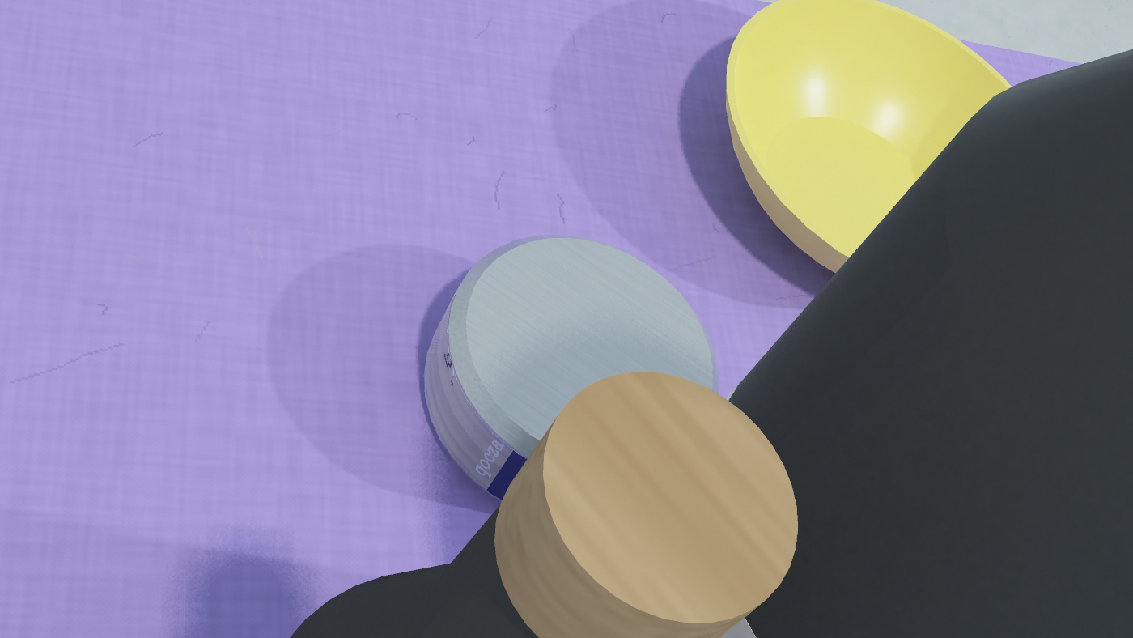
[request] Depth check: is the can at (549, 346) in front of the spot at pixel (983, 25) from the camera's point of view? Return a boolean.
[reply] True
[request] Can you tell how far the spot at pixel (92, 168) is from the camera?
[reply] Its depth is about 42.7 centimetres.
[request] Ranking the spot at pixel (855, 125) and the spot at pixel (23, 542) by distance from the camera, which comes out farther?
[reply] Looks like the spot at pixel (855, 125).
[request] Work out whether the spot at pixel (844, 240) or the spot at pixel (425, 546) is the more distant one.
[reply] That would be the spot at pixel (844, 240).
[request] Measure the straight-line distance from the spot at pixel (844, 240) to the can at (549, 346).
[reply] Close to 15.9 centimetres.
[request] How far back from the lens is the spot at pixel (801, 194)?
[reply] About 52.3 centimetres.
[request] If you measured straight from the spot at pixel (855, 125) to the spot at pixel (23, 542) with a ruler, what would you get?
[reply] roughly 34.6 centimetres
